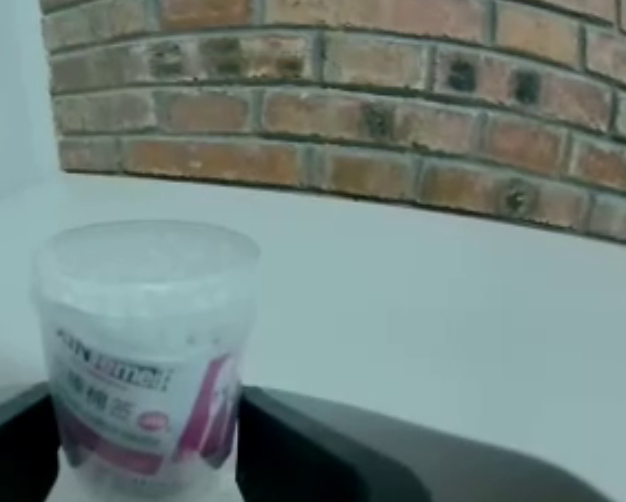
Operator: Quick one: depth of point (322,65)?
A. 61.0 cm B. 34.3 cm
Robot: B.
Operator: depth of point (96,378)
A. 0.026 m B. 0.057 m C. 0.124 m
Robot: B.
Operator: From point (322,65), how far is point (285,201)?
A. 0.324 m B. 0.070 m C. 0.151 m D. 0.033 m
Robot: C.
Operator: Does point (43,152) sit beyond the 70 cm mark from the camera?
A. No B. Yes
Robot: A.
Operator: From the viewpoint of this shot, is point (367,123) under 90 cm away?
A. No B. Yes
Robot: B.
